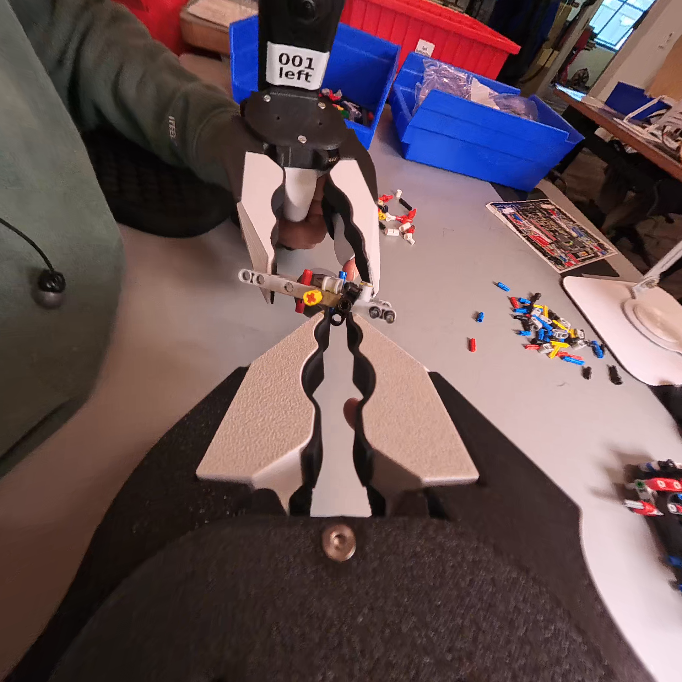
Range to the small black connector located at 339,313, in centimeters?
14.8 cm.
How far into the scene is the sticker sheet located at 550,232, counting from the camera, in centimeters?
47.9 cm.
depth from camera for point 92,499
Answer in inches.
6.1 in.
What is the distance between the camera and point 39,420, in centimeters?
15.5 cm.
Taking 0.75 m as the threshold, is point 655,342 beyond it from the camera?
No.
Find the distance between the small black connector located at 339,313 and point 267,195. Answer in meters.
0.095 m.
